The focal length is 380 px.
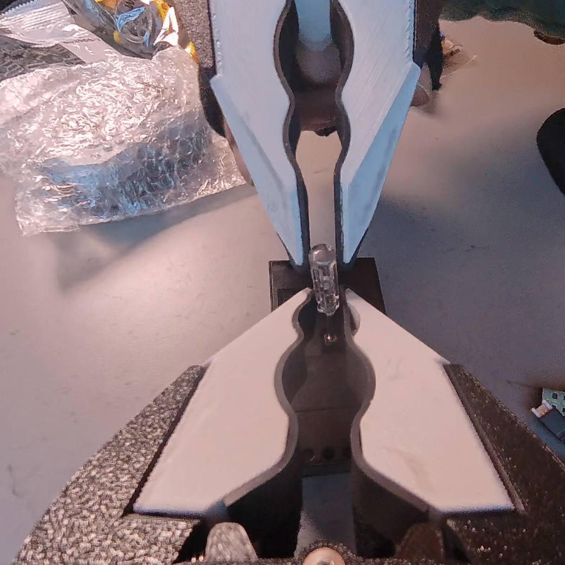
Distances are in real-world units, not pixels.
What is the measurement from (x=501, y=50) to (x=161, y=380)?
0.46 meters

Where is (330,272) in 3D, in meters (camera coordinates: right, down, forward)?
(0.017, -0.002, 0.124)

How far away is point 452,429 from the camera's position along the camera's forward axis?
0.07 m

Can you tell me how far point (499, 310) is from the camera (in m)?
0.20

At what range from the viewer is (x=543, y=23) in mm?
239

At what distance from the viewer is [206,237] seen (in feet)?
0.80

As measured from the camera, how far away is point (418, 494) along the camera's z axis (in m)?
0.06

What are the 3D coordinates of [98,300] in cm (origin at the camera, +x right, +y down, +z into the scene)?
(-9.6, 1.3, 21.7)

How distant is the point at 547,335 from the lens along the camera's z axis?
194 millimetres

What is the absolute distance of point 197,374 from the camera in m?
0.09

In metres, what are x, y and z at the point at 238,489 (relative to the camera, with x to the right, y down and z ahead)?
(-0.008, 0.037, 0.064)

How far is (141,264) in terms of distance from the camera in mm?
232

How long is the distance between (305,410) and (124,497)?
11.2 centimetres

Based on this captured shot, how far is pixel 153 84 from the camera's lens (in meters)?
0.26
